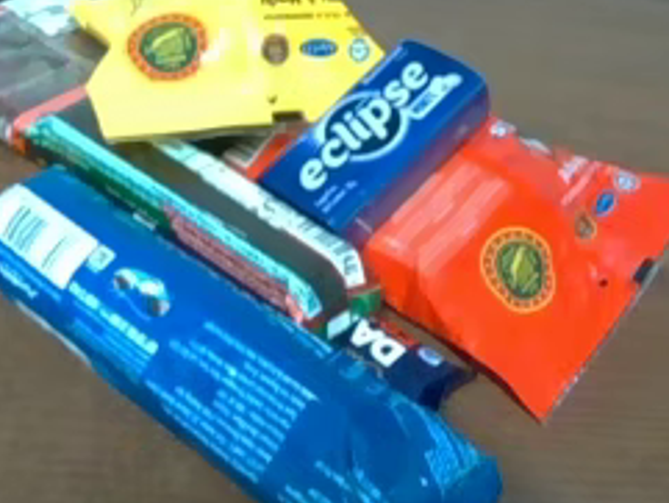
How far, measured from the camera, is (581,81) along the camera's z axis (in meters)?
0.423

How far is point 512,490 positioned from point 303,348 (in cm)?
7.7

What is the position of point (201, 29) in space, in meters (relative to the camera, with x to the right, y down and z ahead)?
(-0.046, -0.077, 0.313)

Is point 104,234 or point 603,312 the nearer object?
point 104,234

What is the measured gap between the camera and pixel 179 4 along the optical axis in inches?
12.56

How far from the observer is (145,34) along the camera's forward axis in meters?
0.312

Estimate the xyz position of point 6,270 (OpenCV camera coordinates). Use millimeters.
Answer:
(-97, 6, 274)

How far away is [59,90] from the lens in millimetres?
356

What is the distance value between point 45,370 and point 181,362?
0.064m

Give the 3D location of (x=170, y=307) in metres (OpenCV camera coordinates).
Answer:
(-0.045, 0.015, 0.251)

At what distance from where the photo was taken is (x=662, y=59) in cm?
44.3

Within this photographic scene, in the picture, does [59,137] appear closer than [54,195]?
No

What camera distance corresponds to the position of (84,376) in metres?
0.285

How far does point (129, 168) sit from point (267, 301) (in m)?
0.067

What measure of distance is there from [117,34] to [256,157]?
0.229 ft

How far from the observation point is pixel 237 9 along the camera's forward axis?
317mm

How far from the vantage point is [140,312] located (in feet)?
0.828

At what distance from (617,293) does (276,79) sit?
0.138 m

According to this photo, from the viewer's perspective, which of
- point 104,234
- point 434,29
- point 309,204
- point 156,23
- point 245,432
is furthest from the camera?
point 434,29

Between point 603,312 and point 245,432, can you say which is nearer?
point 245,432

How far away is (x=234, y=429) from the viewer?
0.237 m

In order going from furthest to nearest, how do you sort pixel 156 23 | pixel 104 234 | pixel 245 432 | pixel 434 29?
pixel 434 29
pixel 156 23
pixel 104 234
pixel 245 432

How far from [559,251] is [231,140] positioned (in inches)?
4.64
